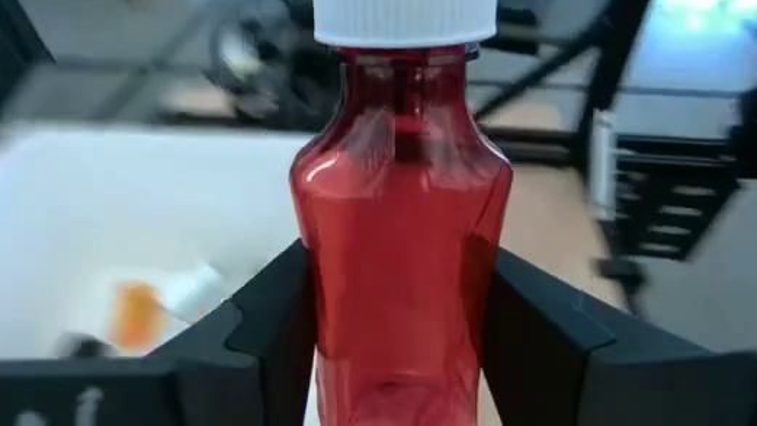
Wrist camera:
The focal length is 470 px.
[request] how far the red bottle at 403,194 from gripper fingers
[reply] 35mm.
